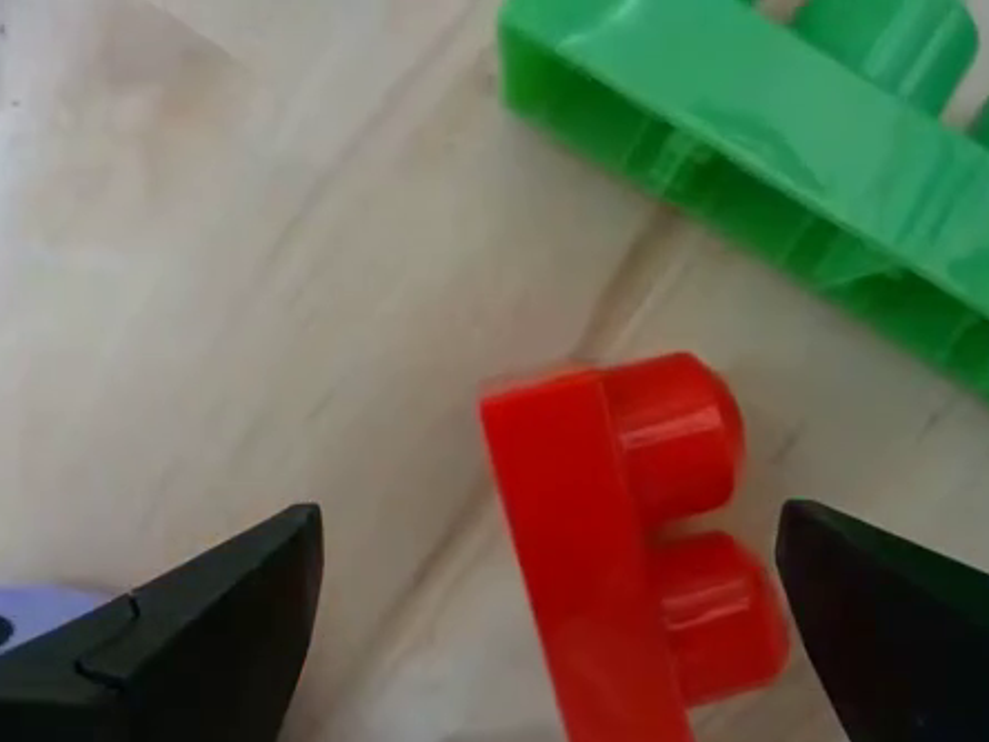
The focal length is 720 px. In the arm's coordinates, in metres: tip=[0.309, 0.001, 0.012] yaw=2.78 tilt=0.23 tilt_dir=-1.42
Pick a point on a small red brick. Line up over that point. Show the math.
Small red brick: at (630, 556)
Where the gripper would land: (557, 530)
Gap right in the picture ≈ 0.011 m
Gap up in the picture ≈ -0.003 m
Picture right, in the arm's axes = (cos(yaw), sin(yaw)) = (cos(2.78), sin(2.78)) = (-0.935, 0.354)
Picture up, in the arm's axes = (-sin(yaw), cos(yaw)) = (-0.354, -0.935)
Move = gap right × picture right + gap up × picture up = 0.011 × (-0.935, 0.354) + (-0.003) × (-0.354, -0.935) = (-0.009, 0.007) m
Target = tip + move = (0.309, 0.001) + (-0.009, 0.007) = (0.300, 0.008) m
Distance to move = √((-0.009)² + 0.007²) = 0.011 m
Lined up before the move (within 0.02 m)? 0.011 < 0.02, so yes
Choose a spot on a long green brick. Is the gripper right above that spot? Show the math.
Long green brick: at (887, 198)
Where the gripper would land: (557, 530)
Gap right in the picture ≈ 0.043 m
Gap up in the picture ≈ 0.047 m
Picture right, in the arm's axes = (cos(yaw), sin(yaw)) = (cos(2.78), sin(2.78)) = (-0.935, 0.354)
Picture up, in the arm's axes = (-sin(yaw), cos(yaw)) = (-0.354, -0.935)
Move = gap right × picture right + gap up × picture up = 0.043 × (-0.935, 0.354) + 0.047 × (-0.354, -0.935) = (-0.057, -0.029) m
Target = tip + move = (0.309, 0.001) + (-0.057, -0.029) = (0.252, -0.028) m
Distance to move = √((-0.057)² + (-0.029)²) = 0.064 m
Lined up (within 0.02 m)? 0.064 ≥ 0.02, so no
